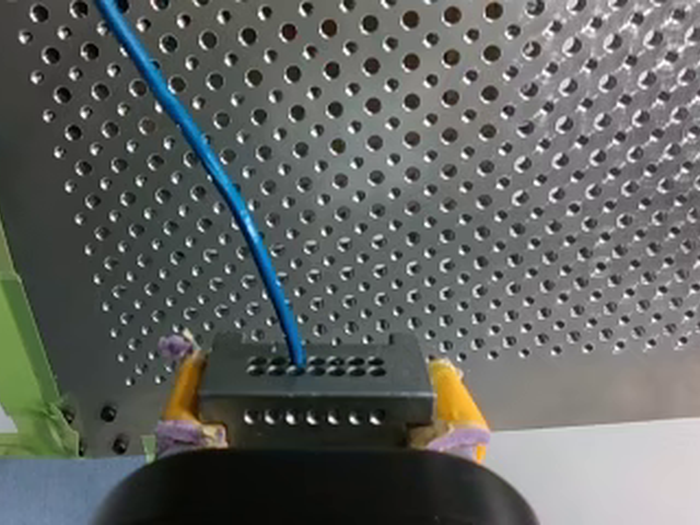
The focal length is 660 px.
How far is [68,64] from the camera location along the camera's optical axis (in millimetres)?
331

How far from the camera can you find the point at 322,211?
378mm

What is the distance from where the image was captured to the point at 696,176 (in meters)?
0.381

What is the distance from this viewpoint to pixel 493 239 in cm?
39.3

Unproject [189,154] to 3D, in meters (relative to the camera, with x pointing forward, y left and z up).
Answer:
(0.358, 0.088, 0.059)

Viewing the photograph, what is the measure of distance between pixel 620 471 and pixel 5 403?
1.451 ft

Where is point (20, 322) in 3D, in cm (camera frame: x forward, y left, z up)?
(40.5, 20.8, -3.8)

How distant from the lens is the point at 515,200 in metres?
0.385

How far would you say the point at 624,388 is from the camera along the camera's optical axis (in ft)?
1.491

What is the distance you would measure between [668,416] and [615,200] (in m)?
0.179

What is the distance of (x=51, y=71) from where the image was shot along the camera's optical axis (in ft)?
1.088

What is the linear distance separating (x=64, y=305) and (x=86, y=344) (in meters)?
0.032

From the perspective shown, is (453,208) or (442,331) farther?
(442,331)

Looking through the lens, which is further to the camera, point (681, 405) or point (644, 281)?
point (681, 405)

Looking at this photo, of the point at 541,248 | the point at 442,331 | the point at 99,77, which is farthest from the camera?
the point at 442,331

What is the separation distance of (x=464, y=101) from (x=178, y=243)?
17.9 cm

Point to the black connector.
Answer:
(313, 379)

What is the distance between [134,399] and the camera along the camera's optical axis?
0.440m
